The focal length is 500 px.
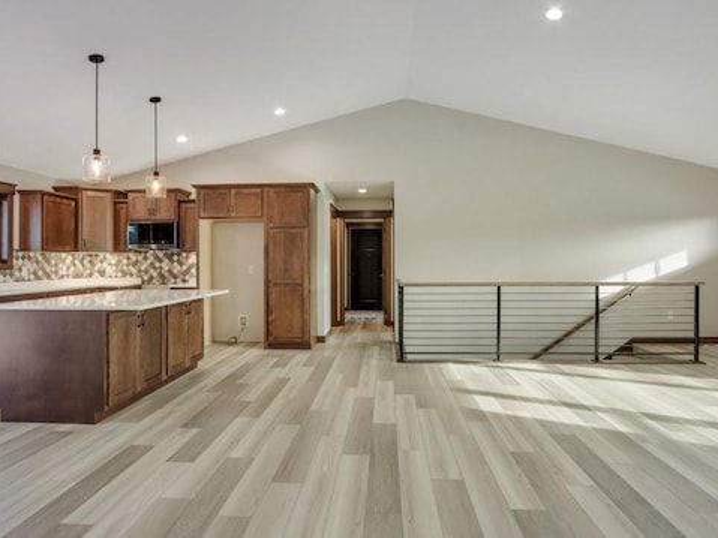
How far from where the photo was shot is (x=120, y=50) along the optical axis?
4.11 m

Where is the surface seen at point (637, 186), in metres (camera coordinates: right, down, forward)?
(4.12, -1.22, 7.43)

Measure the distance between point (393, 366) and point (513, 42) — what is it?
3662 millimetres

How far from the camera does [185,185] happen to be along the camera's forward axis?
25.3ft

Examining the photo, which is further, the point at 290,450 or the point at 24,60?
the point at 24,60

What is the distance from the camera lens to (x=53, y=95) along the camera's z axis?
15.2 feet

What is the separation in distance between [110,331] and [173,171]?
15.0 ft

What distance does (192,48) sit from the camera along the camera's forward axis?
4.41 meters

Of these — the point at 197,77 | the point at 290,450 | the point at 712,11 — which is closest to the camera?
the point at 290,450

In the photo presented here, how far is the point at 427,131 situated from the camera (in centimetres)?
755

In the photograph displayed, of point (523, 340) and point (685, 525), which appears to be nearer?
point (685, 525)

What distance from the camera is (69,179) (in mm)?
7060

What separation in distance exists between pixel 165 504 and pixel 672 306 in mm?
7575

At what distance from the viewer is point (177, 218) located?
7.20 metres

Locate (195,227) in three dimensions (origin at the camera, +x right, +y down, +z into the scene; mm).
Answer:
(-2325, -597, 7149)

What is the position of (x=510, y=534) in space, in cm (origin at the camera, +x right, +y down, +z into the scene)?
(66, 115, 218)

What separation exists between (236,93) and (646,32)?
161 inches

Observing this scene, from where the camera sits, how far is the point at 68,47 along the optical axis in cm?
388

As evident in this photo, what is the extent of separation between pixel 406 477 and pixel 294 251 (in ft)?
14.7

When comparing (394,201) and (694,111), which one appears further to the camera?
(394,201)

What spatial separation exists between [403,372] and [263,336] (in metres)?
2.71

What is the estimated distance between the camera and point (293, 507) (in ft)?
7.94

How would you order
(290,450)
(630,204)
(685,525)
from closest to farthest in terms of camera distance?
(685,525)
(290,450)
(630,204)
